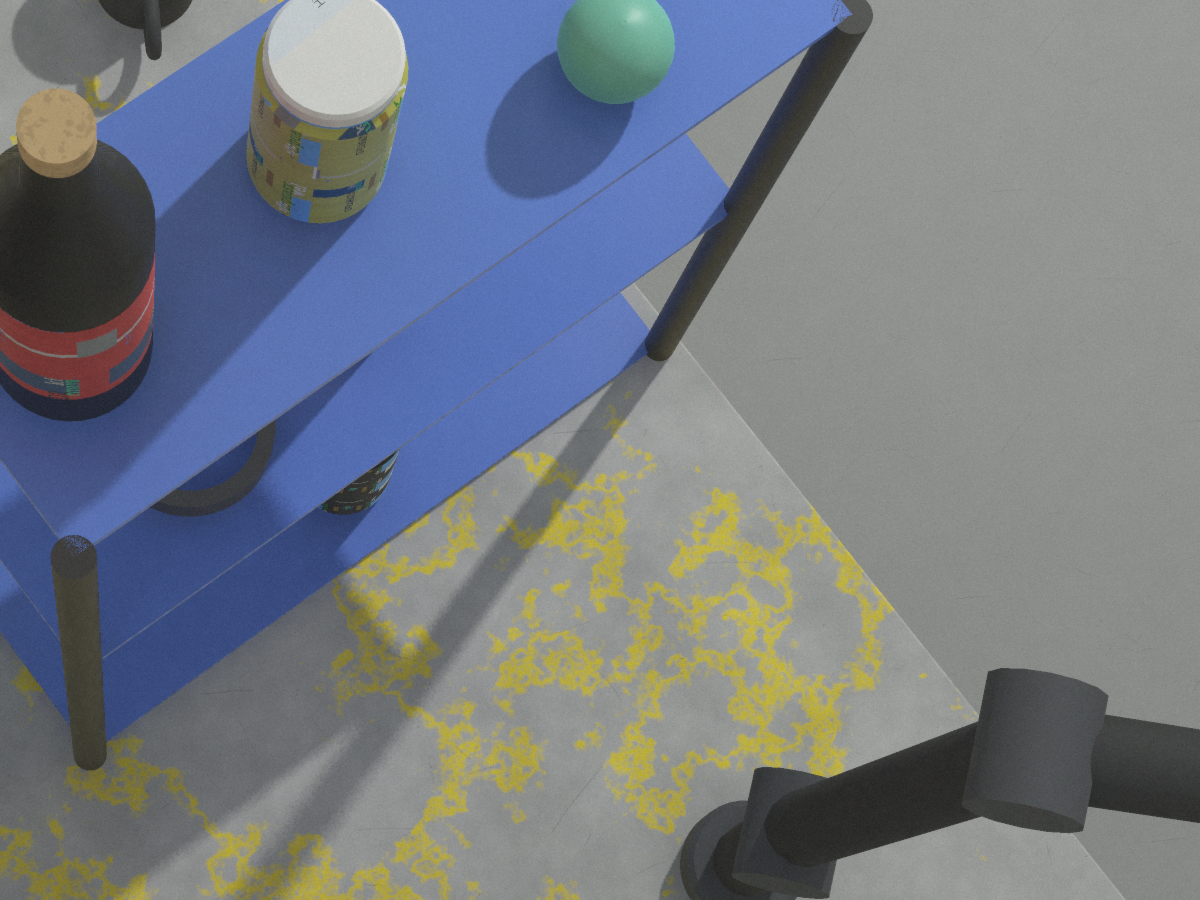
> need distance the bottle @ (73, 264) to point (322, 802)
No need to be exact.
Approximately 3 ft.
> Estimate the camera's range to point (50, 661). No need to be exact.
Approximately 7 ft.
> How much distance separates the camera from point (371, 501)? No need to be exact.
Approximately 7 ft.
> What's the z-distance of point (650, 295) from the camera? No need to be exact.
Approximately 9 ft.
